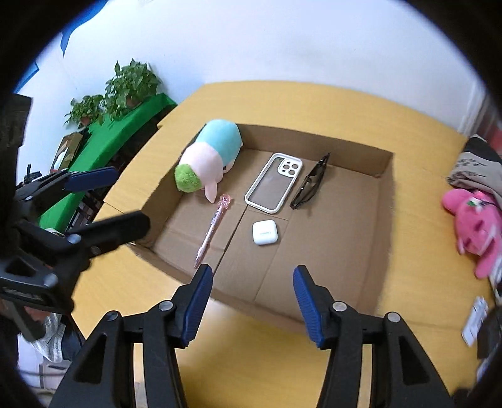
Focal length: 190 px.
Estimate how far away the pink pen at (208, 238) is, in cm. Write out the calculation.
Actual size ≈ 16.5 cm
Edges: (196, 268), (227, 194)
Size in the image = √((227 - 196)² + (268 - 194)²) = 80 px
Depth = focal length · actual size / size in the image = 190 · 16.5 / 80 = 39.2 cm
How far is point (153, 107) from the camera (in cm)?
97.1
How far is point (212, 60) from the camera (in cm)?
70.3
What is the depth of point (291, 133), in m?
0.376
